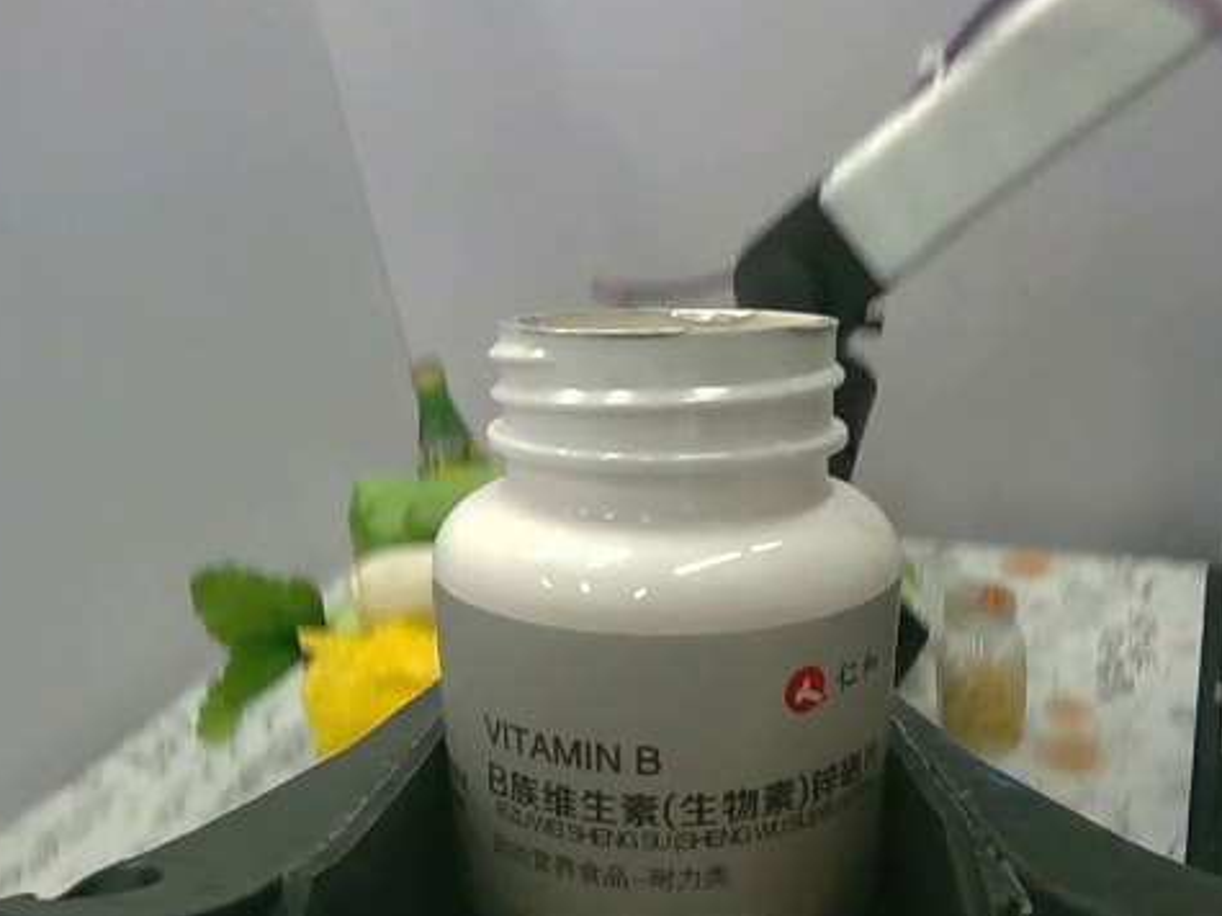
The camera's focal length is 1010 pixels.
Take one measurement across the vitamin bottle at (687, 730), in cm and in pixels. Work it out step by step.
Real size ≈ 4.5 cm
Endpoints: (448, 730), (886, 730)
Size in the image = 886 - 448 = 438 px
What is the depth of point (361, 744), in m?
0.113
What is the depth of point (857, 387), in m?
0.506
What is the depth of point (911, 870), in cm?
10.3
